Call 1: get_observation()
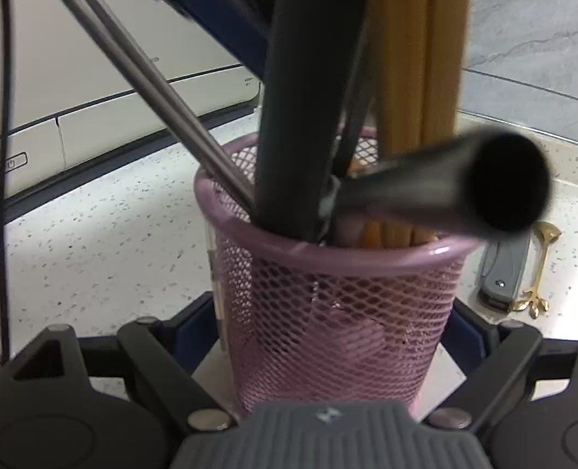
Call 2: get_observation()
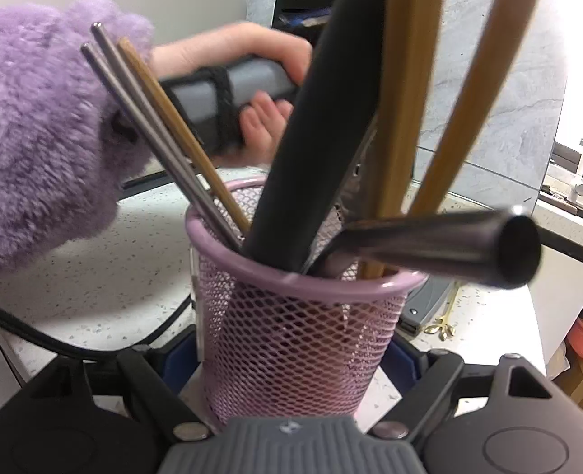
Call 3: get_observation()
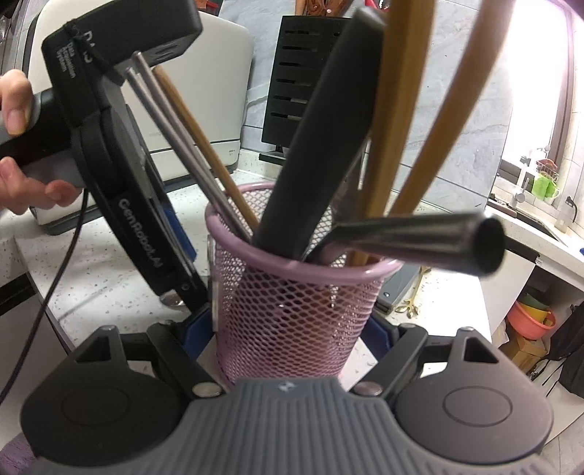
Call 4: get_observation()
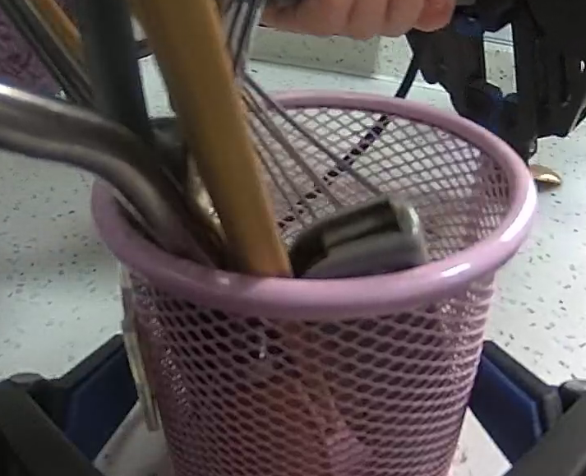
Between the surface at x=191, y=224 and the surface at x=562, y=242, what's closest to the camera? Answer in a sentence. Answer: The surface at x=191, y=224 sits closer.
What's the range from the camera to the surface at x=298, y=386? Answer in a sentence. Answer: Its depth is about 85 mm.
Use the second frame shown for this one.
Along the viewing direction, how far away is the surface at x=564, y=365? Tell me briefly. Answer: Looks like 671 mm.
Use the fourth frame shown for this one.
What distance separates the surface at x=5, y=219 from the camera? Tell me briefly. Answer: Roughly 271 mm.
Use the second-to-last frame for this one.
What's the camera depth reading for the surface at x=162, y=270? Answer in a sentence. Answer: I'd say 109 mm.
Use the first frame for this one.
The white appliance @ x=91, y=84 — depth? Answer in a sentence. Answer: I'd say 320 mm.
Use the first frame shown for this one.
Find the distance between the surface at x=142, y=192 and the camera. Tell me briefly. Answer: 363 mm.
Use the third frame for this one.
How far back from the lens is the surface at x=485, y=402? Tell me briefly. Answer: Depth: 45 mm.
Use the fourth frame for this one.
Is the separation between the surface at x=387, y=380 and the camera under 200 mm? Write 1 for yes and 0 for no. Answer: 1
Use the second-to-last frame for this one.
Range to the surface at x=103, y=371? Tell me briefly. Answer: Depth: 56 mm.
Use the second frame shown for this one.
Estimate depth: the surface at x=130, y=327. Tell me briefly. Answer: Somewhere near 164 mm.
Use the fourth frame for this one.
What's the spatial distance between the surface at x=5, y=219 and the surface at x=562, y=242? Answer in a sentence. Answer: They're about 253 mm apart.
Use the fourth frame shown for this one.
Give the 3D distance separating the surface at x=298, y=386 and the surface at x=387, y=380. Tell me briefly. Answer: approx 13 mm
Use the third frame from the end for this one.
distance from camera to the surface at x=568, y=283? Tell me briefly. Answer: Estimated at 610 mm.
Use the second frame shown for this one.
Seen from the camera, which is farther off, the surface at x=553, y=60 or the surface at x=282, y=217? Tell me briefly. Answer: Looks like the surface at x=553, y=60.
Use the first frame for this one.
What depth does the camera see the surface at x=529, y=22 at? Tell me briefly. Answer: Maybe 342 mm.
